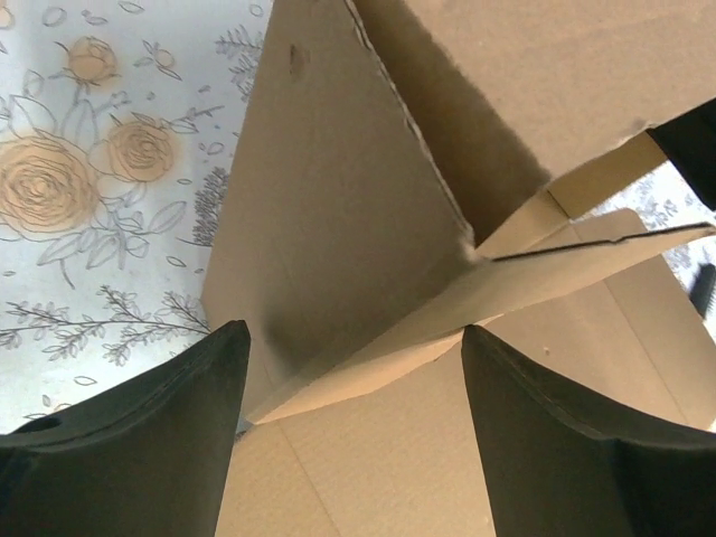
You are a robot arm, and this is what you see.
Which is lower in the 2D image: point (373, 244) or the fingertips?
the fingertips
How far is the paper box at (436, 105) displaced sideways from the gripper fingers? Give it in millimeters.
14 to the right
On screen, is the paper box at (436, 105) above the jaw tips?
yes
